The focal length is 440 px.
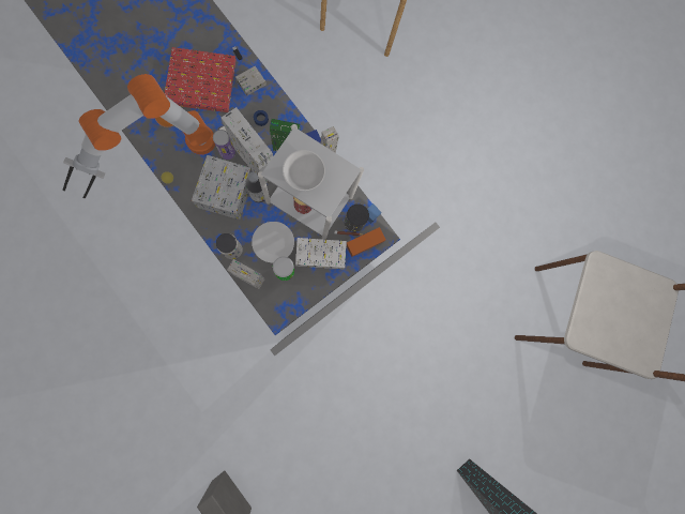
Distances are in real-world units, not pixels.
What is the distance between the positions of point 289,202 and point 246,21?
1414 mm

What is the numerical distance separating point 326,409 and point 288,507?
1.523ft

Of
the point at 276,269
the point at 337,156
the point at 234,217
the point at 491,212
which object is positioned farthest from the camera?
the point at 491,212

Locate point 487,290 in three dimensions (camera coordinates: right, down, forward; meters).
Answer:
(0.751, 0.175, 2.258)

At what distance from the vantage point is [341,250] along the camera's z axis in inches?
58.09

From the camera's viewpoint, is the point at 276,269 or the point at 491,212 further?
the point at 491,212

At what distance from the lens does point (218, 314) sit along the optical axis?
211.7cm

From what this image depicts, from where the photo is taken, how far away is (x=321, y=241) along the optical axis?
1.474 meters

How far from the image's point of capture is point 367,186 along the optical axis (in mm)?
2283

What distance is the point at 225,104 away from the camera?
153.4cm

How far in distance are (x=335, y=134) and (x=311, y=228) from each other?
0.328 meters

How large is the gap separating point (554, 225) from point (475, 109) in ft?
2.504

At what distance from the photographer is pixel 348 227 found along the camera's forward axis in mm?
1495

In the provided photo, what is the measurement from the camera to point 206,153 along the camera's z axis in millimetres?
1518

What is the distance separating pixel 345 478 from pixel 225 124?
5.442 feet

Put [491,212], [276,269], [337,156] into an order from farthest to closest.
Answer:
[491,212] → [276,269] → [337,156]

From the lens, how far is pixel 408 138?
234.4cm

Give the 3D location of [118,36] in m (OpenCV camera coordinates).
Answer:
(-0.802, -0.787, 1.560)

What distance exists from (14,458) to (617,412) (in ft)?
9.442

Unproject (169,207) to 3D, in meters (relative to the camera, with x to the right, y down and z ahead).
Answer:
(-0.861, -0.248, 2.173)

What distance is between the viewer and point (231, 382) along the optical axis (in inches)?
81.69

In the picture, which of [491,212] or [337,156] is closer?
[337,156]
